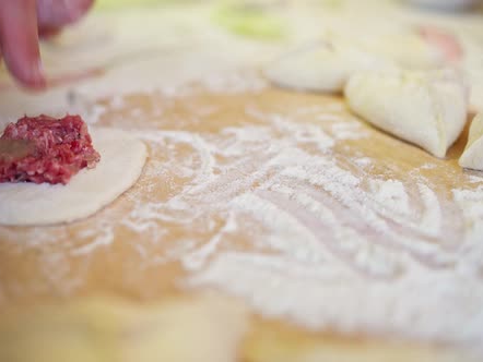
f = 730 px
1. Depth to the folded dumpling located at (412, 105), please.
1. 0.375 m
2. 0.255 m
1.
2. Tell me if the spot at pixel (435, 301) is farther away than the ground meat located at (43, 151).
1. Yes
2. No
2.
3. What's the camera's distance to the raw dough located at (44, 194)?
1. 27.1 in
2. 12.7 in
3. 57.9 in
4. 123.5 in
2.
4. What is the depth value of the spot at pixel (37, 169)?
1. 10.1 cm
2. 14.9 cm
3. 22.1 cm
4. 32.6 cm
4.
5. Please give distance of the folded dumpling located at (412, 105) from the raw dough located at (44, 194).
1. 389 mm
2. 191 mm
2.
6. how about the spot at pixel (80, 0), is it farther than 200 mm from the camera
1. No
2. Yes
2.
